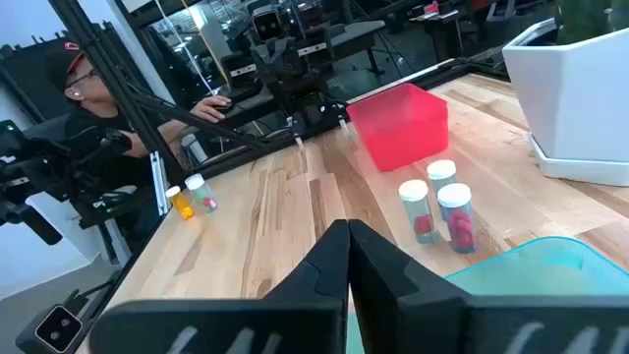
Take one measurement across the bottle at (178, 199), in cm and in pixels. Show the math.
Real span ≈ 6.7 cm
Edges: (170, 188), (191, 217)
Apparent span = √((191 - 170)² + (217 - 188)²) = 36 px
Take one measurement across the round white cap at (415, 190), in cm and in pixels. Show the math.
Real span ≈ 2.7 cm
Edges: (398, 190), (428, 190)
Apparent span = 428 - 398 = 30 px
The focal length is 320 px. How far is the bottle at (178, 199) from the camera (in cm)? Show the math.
Depth = focal length · real span / apparent span = 320 · 6.7 / 36 = 59.6 cm
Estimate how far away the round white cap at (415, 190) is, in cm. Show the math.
Depth = focal length · real span / apparent span = 320 · 2.7 / 30 = 28.8 cm
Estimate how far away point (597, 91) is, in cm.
25.5
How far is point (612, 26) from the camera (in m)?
0.253
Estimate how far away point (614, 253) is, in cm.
23.7
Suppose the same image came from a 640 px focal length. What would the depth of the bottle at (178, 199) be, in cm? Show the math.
Depth = focal length · real span / apparent span = 640 · 6.7 / 36 = 119.1 cm
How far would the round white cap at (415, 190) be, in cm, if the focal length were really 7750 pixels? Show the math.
Depth = focal length · real span / apparent span = 7750 · 2.7 / 30 = 697.5 cm
